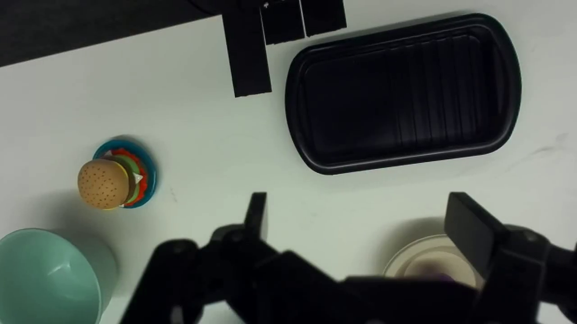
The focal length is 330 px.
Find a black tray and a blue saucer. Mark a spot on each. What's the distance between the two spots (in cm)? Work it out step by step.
Black tray: at (346, 112), depth ≈ 40.4 cm
Blue saucer: at (149, 173), depth ≈ 45.4 cm
Gap across the image ≈ 27.2 cm
Depth gap = 45.4 - 40.4 = 5.0 cm
Straight-line distance = √(gap across the image² + depth gap²) = √(27.2² + 5.0²) = 27.7 cm
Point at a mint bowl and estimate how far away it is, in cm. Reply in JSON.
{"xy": [40, 278], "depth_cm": 47.1}
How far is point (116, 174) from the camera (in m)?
0.409
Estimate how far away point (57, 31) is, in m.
1.202
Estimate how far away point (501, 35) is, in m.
0.360
